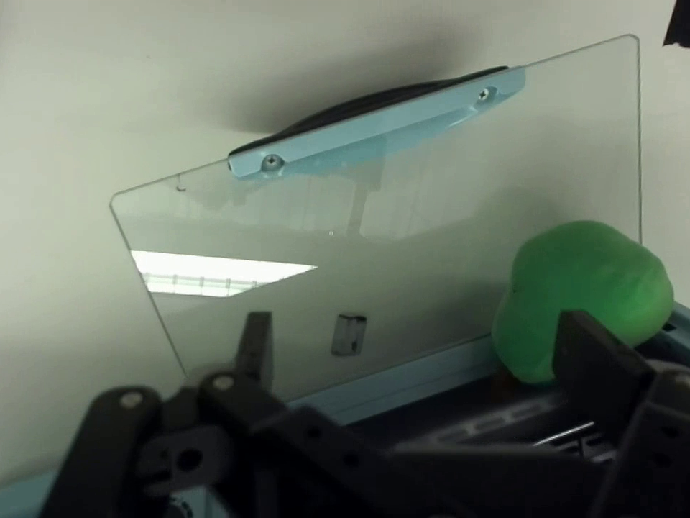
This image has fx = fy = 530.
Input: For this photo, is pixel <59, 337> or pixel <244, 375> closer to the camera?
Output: Pixel <244, 375> is closest.
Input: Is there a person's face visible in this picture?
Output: No, there isn't.
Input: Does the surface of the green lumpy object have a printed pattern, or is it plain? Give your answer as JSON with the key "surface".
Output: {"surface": "plain, with no printed pattern"}
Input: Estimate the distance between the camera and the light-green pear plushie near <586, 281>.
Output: 234 millimetres, roughly.
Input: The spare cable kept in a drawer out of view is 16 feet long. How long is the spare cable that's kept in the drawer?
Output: The spare cable is 16 feet long.
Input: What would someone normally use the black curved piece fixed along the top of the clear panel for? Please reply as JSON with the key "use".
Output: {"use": "gripping it to lift or open the clear panel"}
